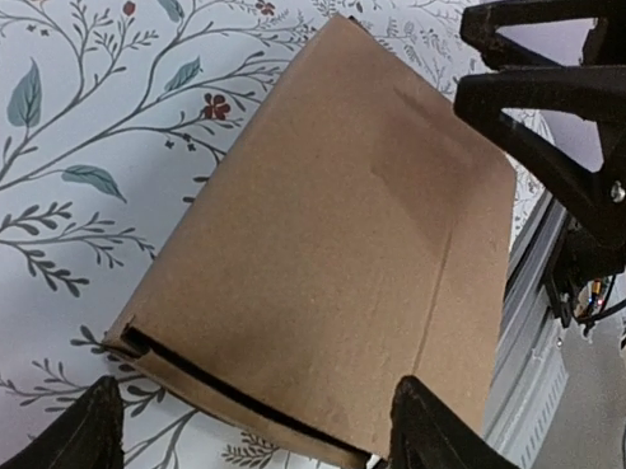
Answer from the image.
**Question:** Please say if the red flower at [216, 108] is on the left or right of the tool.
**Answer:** left

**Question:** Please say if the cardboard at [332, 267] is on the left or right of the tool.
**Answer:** right

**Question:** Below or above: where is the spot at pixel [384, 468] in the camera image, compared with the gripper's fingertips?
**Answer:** below

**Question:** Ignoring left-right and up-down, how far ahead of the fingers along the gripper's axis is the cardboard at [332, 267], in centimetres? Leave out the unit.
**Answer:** 5.0

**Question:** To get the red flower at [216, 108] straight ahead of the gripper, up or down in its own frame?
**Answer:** up

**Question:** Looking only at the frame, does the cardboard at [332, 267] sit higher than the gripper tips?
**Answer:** yes

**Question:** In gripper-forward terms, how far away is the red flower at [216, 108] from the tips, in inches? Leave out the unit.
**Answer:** 5.5

